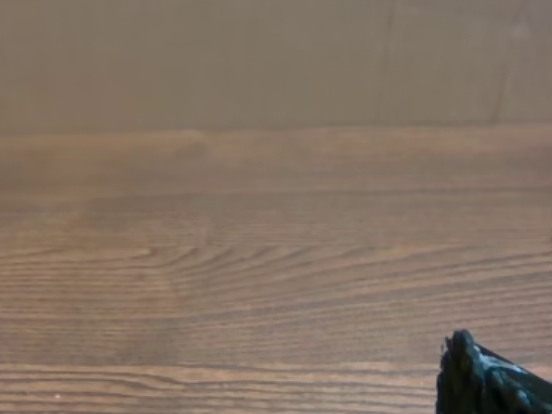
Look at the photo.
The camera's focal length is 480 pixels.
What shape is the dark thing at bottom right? It is roughly triangular, with a jagged tip pointing up.
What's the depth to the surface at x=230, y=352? 0.311 meters
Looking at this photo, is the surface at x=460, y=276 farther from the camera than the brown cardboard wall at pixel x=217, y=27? no
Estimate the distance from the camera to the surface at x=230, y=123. 0.622 meters
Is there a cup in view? No, there is no cup in view.
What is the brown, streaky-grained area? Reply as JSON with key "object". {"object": "wooden surface"}
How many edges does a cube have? A cube has twelve edges.
